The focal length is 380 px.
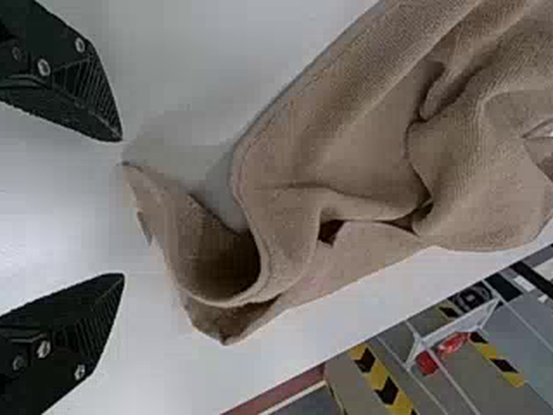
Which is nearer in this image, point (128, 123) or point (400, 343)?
point (128, 123)

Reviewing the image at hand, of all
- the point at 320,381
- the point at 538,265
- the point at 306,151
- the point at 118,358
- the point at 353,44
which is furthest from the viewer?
the point at 538,265

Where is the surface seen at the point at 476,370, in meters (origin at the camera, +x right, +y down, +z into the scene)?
(1.096, 0.900, 2.104)

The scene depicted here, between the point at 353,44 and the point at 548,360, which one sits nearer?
the point at 353,44

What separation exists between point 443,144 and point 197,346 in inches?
11.31

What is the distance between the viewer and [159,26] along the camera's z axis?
0.597 feet

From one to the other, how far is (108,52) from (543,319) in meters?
2.884

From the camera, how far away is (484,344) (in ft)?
7.196

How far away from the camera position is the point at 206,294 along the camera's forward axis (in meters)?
0.273

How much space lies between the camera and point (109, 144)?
8.08 inches

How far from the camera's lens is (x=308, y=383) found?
274.3 centimetres

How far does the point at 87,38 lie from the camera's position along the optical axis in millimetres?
169

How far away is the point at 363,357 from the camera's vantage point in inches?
85.01

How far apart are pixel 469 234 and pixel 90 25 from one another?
0.338 m

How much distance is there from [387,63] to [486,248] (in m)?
0.208

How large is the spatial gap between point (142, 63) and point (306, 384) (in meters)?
2.914

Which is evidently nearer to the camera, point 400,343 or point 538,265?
point 400,343

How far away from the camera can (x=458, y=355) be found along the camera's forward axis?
2166mm

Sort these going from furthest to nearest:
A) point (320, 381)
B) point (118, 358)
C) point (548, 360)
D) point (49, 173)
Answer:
point (320, 381)
point (548, 360)
point (118, 358)
point (49, 173)

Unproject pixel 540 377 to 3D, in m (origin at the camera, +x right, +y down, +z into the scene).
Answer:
(1.393, 0.902, 2.040)

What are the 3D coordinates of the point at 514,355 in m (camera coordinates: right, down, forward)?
(1.322, 0.824, 2.139)

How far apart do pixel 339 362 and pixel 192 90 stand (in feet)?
8.015

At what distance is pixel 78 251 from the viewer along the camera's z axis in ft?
0.784
